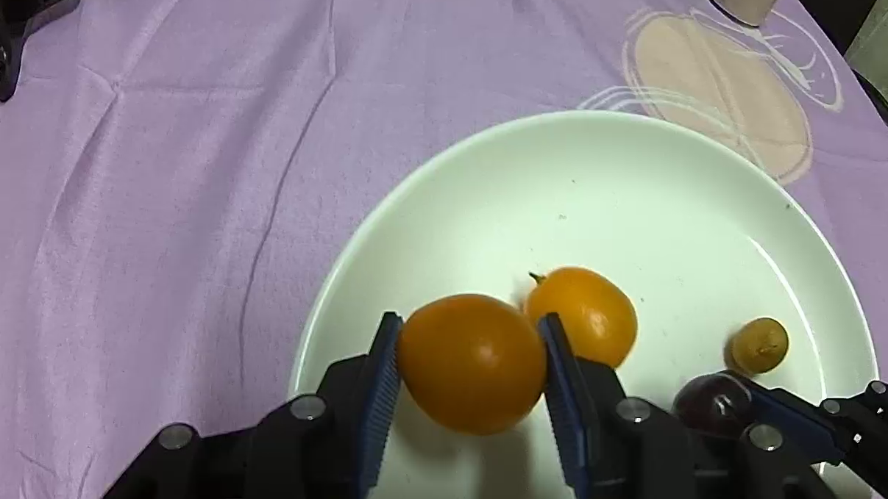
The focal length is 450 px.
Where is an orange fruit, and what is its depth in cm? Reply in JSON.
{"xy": [470, 360], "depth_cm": 9.5}
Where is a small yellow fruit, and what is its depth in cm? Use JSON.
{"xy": [761, 344], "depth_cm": 15.3}
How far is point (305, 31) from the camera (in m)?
0.235
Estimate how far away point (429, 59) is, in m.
0.238
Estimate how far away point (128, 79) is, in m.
0.203
